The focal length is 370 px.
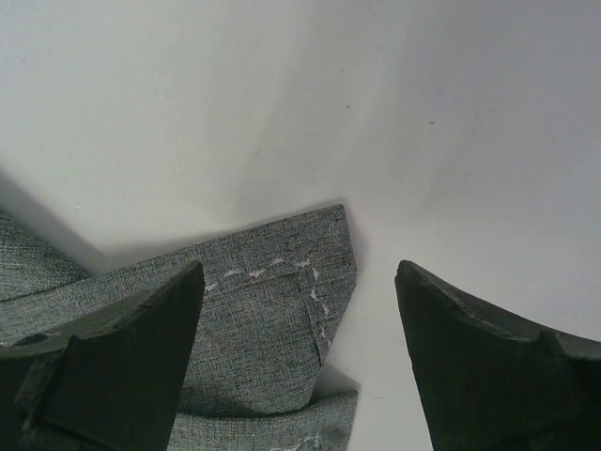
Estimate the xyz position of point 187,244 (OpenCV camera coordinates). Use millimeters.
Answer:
(-55, 9, 173)

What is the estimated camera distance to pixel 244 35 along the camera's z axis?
0.15m

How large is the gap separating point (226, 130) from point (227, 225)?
0.141ft

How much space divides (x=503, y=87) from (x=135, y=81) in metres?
0.16

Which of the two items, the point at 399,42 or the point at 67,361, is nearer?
the point at 67,361

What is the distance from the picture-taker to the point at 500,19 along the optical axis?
0.15 metres

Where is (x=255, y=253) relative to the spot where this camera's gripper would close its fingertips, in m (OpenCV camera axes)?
(-0.021, -0.004, 0.025)

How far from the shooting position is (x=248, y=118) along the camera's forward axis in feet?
0.52

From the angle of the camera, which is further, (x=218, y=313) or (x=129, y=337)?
(x=218, y=313)

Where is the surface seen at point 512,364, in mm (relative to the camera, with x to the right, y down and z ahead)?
(39, 26, 68)

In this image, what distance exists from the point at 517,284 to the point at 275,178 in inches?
5.22

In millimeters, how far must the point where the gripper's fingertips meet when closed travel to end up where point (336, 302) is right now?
43

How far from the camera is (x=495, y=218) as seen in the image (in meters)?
0.17

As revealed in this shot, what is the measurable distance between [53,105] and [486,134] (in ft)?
0.62

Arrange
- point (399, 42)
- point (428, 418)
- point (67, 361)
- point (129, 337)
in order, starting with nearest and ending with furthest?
1. point (67, 361)
2. point (129, 337)
3. point (428, 418)
4. point (399, 42)

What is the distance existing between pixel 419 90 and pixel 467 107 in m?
0.02

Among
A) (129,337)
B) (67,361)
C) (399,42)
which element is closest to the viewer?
(67,361)

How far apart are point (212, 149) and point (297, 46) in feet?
0.19

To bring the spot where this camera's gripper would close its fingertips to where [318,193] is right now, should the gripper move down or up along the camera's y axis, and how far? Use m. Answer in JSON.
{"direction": "up", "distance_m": 0.032}

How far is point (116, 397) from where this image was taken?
7.8 centimetres

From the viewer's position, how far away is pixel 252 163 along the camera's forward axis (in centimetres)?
16.4

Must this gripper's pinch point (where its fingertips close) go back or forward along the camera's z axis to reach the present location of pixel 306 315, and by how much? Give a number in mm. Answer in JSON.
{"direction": "forward", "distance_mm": 34}

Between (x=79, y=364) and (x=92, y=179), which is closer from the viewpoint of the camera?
(x=79, y=364)

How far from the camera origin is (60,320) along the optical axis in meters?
0.18

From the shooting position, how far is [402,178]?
16.9 cm

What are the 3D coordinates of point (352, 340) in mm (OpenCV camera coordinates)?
(25, 59, 189)

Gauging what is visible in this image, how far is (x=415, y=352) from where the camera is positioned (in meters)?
0.12
